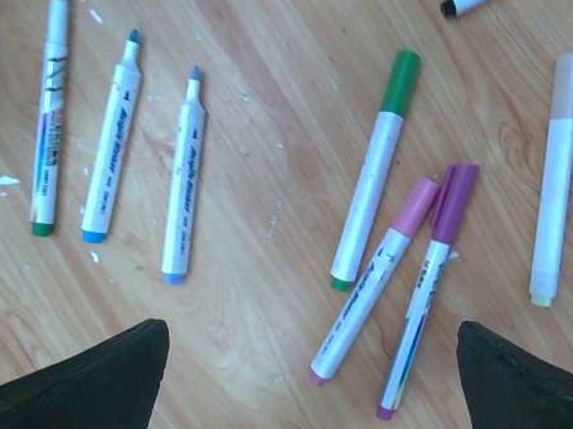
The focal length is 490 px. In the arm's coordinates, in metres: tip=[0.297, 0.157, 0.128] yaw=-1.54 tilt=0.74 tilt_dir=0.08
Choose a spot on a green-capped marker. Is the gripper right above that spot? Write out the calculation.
Green-capped marker: pixel (406, 64)
Going straight down, the gripper lands at: (327, 280)
Offset right in the image ≈ 0.037 m
Offset up in the image ≈ 0.106 m
Image right, in the arm's axes = (cos(yaw), sin(yaw)) = (cos(-1.54), sin(-1.54)) = (0.031, -1.000)
Image up, in the arm's axes = (-sin(yaw), cos(yaw)) = (1.000, 0.031)
Move = offset right · image right + offset up · image up = 0.037 · (0.031, -1.000) + 0.106 · (1.000, 0.031) = (0.107, -0.034) m
New position = tip + move = (0.297, 0.157) + (0.107, -0.034) = (0.404, 0.123) m
Distance to move = √(0.107² + (-0.034)²) = 0.112 m
Lined up (within 0.02 m)? 0.112 ≥ 0.02, so no
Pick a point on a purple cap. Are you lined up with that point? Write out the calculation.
Purple cap: pixel (456, 188)
Going straight down, the gripper lands at: (327, 280)
Offset right in the image ≈ 0.063 m
Offset up in the image ≈ 0.047 m
Image right, in the arm's axes = (cos(yaw), sin(yaw)) = (cos(-1.54), sin(-1.54)) = (0.031, -1.000)
Image up, in the arm's axes = (-sin(yaw), cos(yaw)) = (1.000, 0.031)
Move = offset right · image right + offset up · image up = 0.063 · (0.031, -1.000) + 0.047 · (1.000, 0.031) = (0.049, -0.062) m
New position = tip + move = (0.297, 0.157) + (0.049, -0.062) = (0.346, 0.095) m
Distance to move = √(0.049² + (-0.062)²) = 0.079 m
Lined up (within 0.02 m)? 0.079 ≥ 0.02, so no
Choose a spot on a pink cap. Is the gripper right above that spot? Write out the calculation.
Pink cap: pixel (412, 215)
Going straight down, the gripper lands at: (327, 280)
Offset right in the image ≈ 0.042 m
Offset up in the image ≈ 0.034 m
Image right, in the arm's axes = (cos(yaw), sin(yaw)) = (cos(-1.54), sin(-1.54)) = (0.031, -1.000)
Image up, in the arm's axes = (-sin(yaw), cos(yaw)) = (1.000, 0.031)
Move = offset right · image right + offset up · image up = 0.042 · (0.031, -1.000) + 0.034 · (1.000, 0.031) = (0.035, -0.041) m
New position = tip + move = (0.297, 0.157) + (0.035, -0.041) = (0.332, 0.116) m
Distance to move = √(0.035² + (-0.041)²) = 0.054 m
Lined up (within 0.02 m)? 0.054 ≥ 0.02, so no
